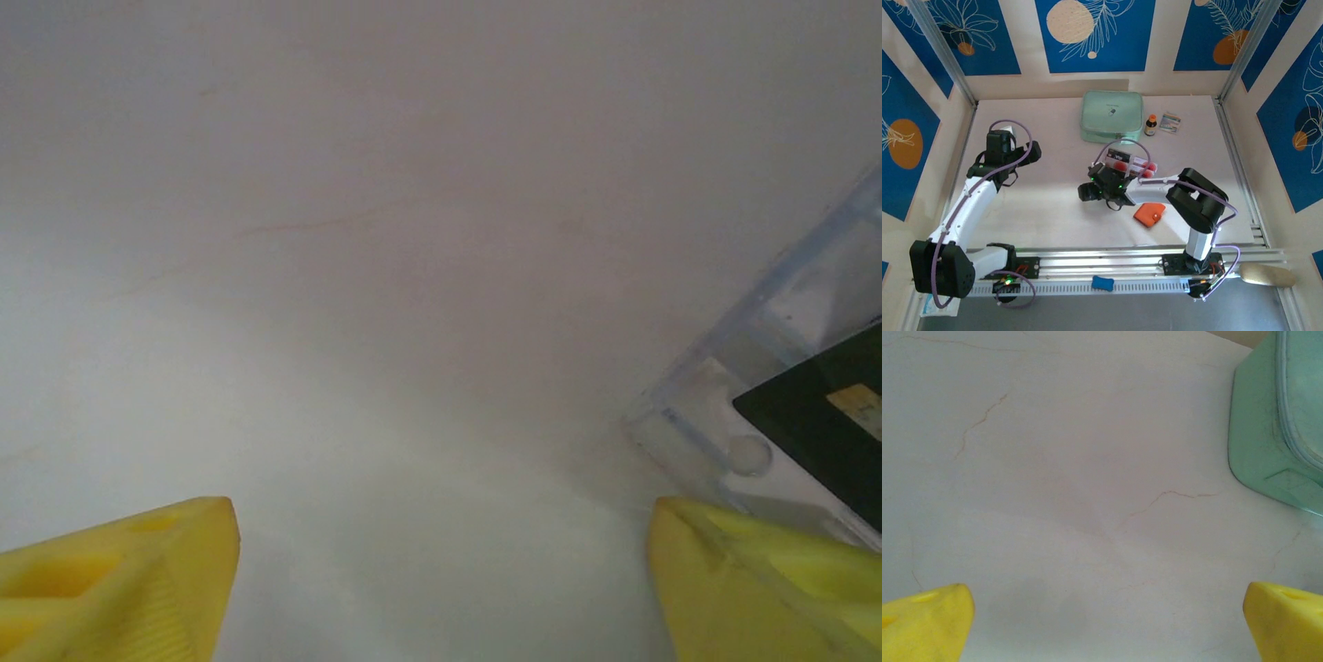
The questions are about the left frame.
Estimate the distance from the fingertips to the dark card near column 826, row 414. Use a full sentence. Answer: The distance separating the dark card near column 826, row 414 from the fingertips is 6.2 centimetres.
